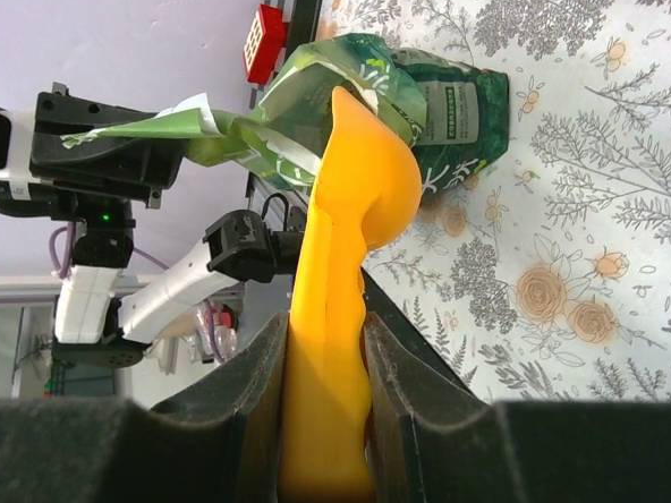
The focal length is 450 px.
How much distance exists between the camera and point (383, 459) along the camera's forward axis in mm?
81

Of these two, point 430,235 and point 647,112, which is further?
point 430,235

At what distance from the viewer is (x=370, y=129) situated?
0.641 ft

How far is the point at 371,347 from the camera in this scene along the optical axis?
0.11 meters

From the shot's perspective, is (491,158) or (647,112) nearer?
(647,112)

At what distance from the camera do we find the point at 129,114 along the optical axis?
12.52 inches

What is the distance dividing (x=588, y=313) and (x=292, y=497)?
258 millimetres

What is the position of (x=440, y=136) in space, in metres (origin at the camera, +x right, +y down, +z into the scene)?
(0.077, -0.084, 0.329)

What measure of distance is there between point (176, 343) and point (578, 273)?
56.23 inches

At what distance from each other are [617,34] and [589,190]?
97mm

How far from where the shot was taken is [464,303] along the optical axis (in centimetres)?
38.9

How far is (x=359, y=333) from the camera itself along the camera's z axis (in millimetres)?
131

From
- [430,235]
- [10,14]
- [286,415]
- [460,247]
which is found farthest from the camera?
[10,14]

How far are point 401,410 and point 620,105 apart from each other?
291 millimetres

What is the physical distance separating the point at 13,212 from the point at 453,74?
0.41 meters

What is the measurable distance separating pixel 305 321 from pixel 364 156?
8.3 centimetres

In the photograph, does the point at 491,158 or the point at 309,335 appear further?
the point at 491,158

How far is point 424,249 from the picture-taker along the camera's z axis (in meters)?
0.44

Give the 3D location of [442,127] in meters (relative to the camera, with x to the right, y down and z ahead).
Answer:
(0.078, -0.090, 0.327)

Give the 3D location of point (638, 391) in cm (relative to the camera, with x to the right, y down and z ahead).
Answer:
(18.1, 8.4, 26.2)

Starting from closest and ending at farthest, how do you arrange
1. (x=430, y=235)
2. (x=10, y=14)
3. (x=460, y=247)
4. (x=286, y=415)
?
(x=286, y=415) < (x=460, y=247) < (x=430, y=235) < (x=10, y=14)

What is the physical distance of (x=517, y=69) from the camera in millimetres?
346

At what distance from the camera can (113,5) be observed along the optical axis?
2.228 feet
